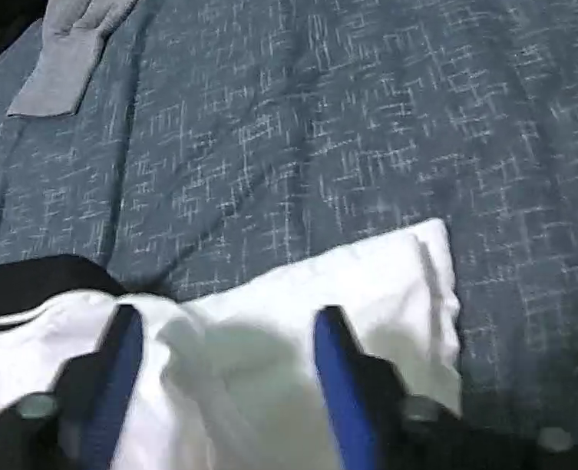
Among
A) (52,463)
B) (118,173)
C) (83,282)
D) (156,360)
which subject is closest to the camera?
(52,463)

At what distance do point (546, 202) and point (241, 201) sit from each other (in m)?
0.134

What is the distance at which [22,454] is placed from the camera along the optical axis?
61 mm

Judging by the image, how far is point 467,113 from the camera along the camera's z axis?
7.64 inches

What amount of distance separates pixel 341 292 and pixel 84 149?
0.629 feet

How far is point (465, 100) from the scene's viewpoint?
0.196m

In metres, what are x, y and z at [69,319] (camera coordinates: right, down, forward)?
(-0.085, 0.035, 0.170)

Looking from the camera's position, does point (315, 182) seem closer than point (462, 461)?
No

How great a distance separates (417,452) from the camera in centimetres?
7.5

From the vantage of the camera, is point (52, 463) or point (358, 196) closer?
point (52, 463)

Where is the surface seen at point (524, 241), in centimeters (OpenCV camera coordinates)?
(9.0, 0.4, 16.4)

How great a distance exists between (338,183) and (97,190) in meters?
0.138

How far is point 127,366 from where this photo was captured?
0.101 m

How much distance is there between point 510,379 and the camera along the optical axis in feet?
0.488

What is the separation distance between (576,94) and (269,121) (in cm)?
15.0

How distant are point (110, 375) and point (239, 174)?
0.479ft

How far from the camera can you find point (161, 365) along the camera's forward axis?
140 millimetres

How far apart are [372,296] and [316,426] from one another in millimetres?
49

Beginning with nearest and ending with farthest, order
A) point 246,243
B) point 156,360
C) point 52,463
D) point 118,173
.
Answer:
point 52,463
point 156,360
point 246,243
point 118,173

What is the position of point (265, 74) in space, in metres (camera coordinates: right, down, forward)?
(-0.012, -0.086, 0.244)

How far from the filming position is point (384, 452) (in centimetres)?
7.4

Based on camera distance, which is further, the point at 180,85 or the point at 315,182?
the point at 180,85

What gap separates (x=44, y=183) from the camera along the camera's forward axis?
10.80 inches
